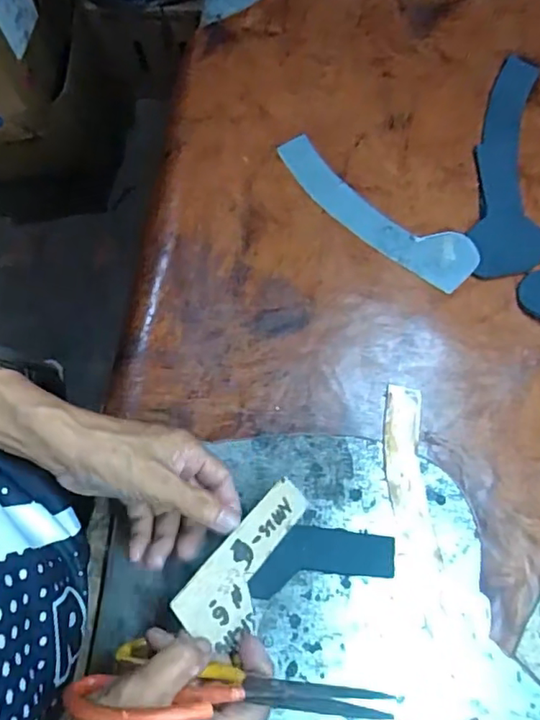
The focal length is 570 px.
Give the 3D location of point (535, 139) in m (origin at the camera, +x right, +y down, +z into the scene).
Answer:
(0.238, -0.196, 0.543)

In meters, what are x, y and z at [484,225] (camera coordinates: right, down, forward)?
(0.184, -0.113, 0.509)

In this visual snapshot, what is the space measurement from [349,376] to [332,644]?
0.209 meters

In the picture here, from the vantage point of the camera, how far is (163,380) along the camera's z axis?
1.511ft

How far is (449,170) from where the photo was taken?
0.531 m

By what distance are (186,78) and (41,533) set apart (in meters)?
0.429

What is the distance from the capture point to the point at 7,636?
0.289 metres

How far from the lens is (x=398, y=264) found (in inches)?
19.89

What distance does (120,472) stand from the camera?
34.6 centimetres

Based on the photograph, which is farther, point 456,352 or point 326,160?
point 326,160

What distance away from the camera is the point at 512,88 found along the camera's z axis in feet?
1.822

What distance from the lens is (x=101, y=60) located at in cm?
151.2

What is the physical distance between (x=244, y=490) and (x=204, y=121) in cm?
33.8

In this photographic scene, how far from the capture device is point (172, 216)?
1.674 feet

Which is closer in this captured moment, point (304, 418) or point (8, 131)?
point (304, 418)

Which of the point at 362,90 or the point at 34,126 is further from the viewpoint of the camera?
the point at 34,126

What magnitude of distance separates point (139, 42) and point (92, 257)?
1.767 feet

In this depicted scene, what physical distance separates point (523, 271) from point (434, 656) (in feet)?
1.061

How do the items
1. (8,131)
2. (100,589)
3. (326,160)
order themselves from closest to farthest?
1. (100,589)
2. (326,160)
3. (8,131)

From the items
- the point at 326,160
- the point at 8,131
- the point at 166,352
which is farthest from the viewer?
the point at 8,131

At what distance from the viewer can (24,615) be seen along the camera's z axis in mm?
311

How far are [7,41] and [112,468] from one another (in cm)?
115.2

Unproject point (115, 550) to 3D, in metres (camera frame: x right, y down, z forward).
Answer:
(-0.117, 0.145, 0.413)
